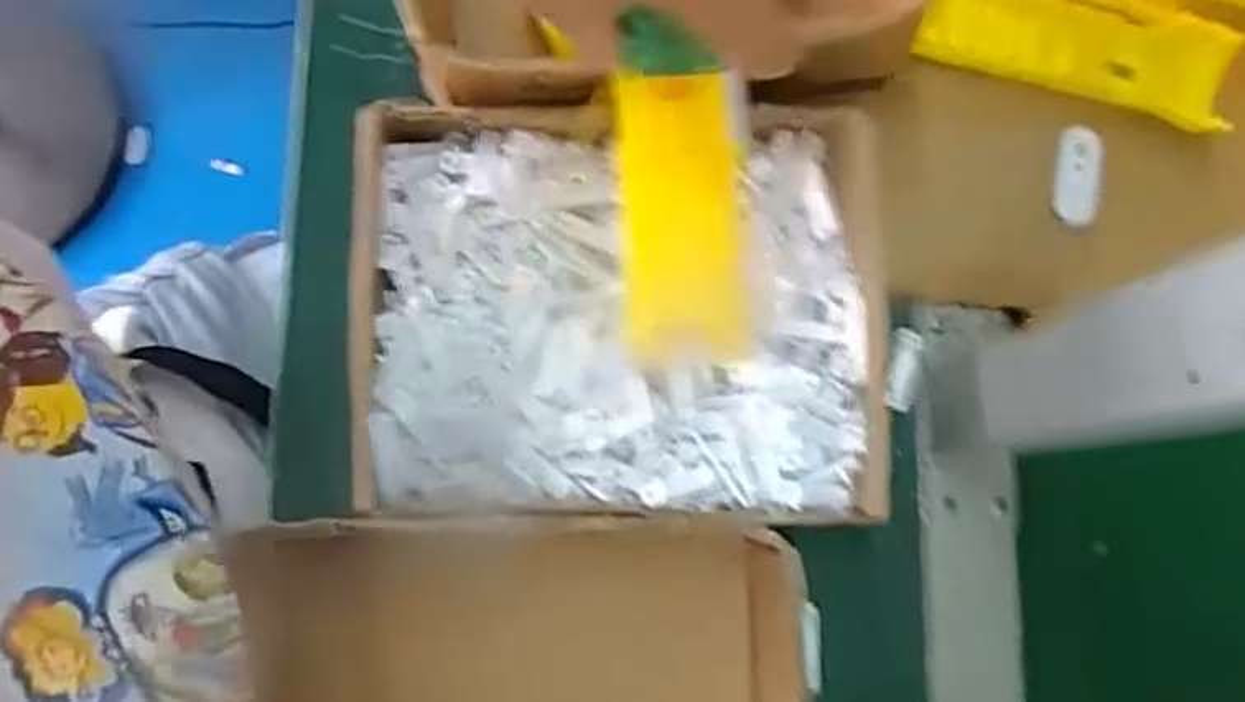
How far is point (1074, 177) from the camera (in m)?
0.452
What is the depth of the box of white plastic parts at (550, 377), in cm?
40.8
